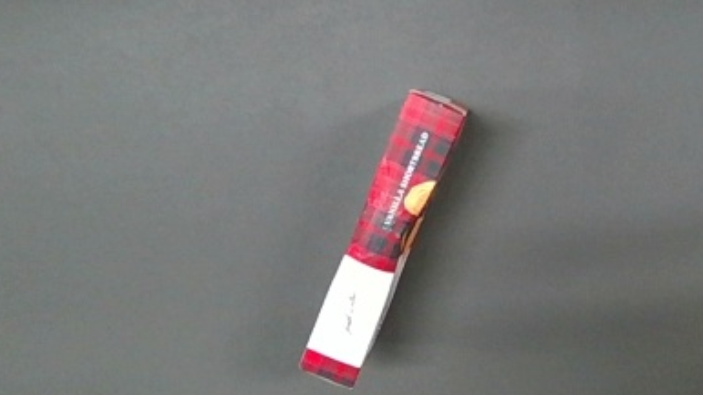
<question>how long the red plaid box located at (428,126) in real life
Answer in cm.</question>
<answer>21.4</answer>
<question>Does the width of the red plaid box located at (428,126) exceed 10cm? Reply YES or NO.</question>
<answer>NO</answer>
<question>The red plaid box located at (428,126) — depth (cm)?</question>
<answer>47.4</answer>
